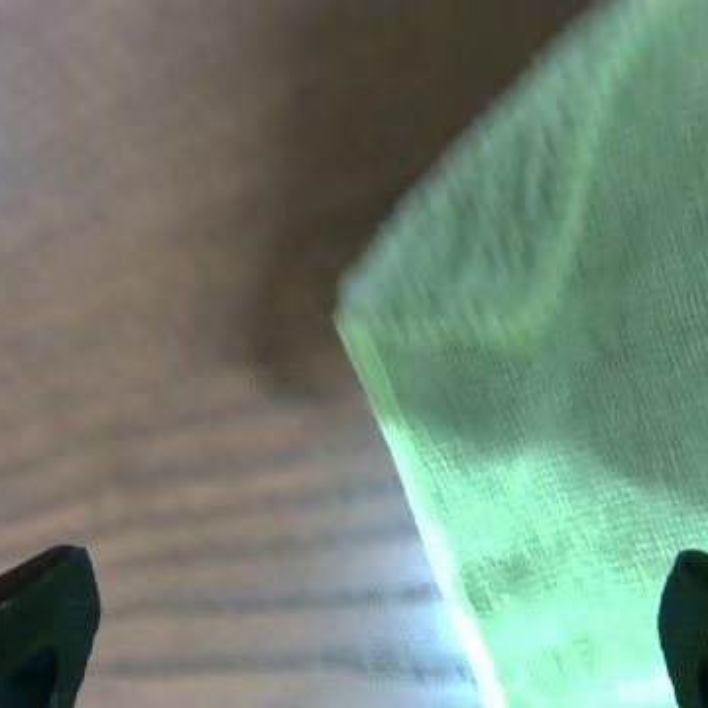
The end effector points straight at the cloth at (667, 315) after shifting 5.2 cm right and 3.0 cm up.
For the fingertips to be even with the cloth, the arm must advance 3.2 cm.
